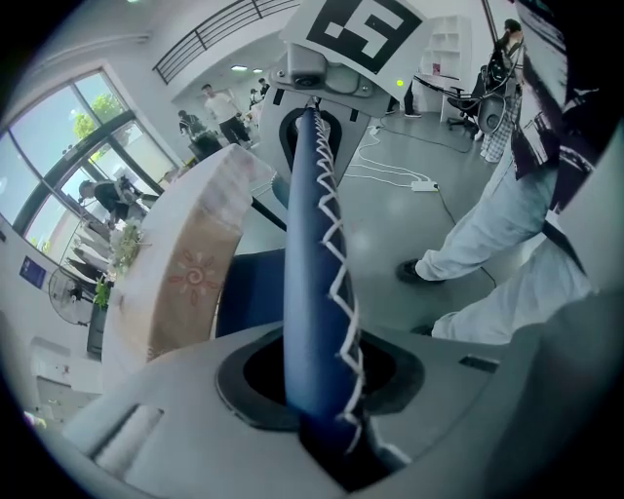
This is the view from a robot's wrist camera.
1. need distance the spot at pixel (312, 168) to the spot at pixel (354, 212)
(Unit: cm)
around 106.1 centimeters
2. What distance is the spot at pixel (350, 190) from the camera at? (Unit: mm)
around 1196 millimeters
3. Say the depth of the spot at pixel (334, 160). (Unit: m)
around 0.143 meters
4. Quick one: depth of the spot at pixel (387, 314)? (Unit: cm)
around 70.8 centimeters
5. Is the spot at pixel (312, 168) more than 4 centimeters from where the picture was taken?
yes
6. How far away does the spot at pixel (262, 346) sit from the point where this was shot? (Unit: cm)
around 6.9 centimeters
